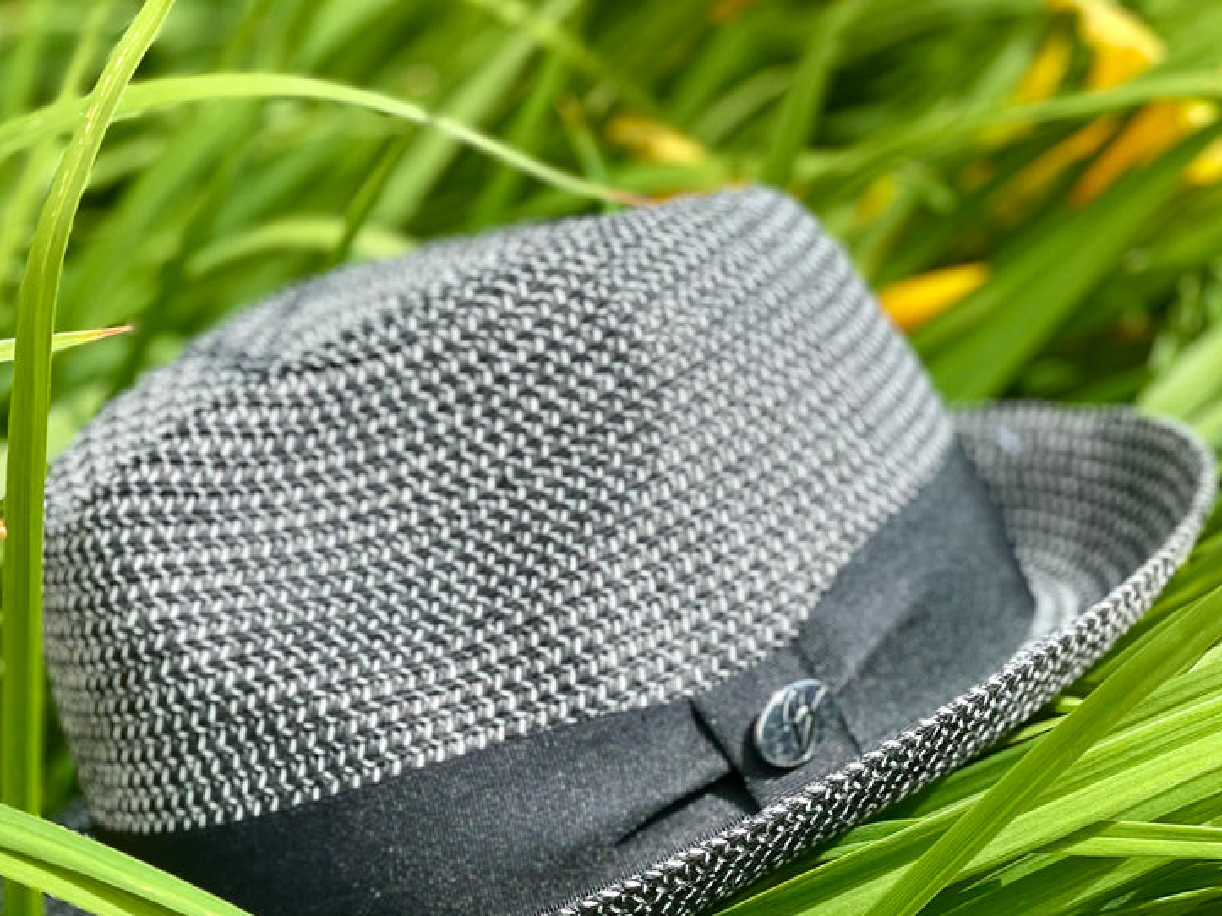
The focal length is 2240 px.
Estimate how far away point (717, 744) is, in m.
0.442
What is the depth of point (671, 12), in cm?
73.8
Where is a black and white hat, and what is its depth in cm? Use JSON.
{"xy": [551, 605], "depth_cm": 44.1}
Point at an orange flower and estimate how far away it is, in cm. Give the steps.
Position in the image: (930, 293)
Opposite edges: (886, 311), (991, 269)
Size in pixels = sqrt((991 - 886)^2 + (311 - 269)^2) = 113 px
Physical size: about 3.4 cm
Distance from the camera = focal length * physical size / size in pixels = 2240 * 3.4 / 113 = 67.4 cm
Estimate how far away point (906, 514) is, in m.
0.479
